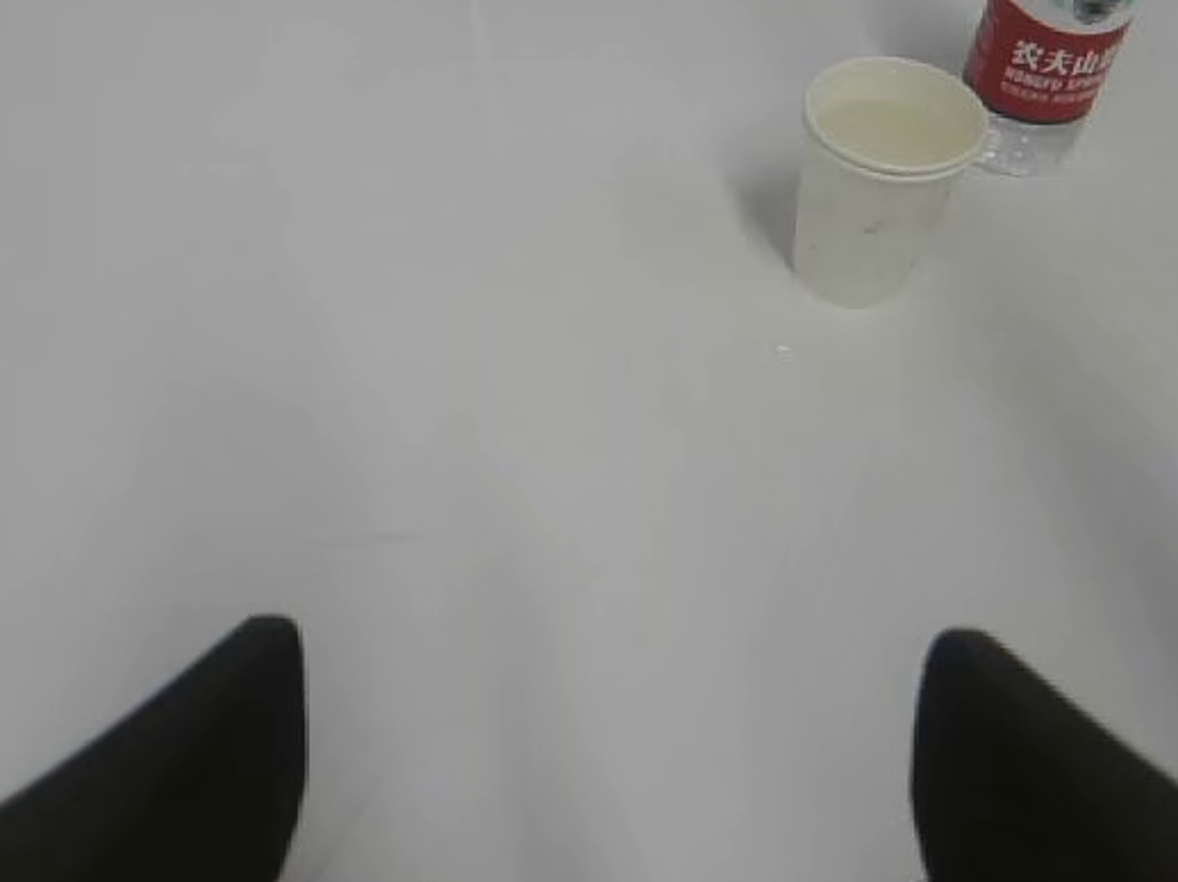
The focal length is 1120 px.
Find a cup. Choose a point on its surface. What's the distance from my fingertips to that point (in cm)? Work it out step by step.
Where the fingertips would meet: pixel (621, 675), depth: about 12.0 cm
Cup: pixel (878, 182), depth: about 42.1 cm
Forward = object depth - fingertip depth = 42.1 - 12.0 = 30.1 cm
Right of the fingertips: about 10.2 cm
Down from the fingertips: about -10.6 cm
Straight-line distance = sqrt(forward^2 + right^2 + down^2) = sqrt(30.1^2 + 10.2^2 + (-10.6)^2) = 33.5 cm
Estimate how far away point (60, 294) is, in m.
0.475
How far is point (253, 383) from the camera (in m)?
0.447
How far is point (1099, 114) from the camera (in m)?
0.579
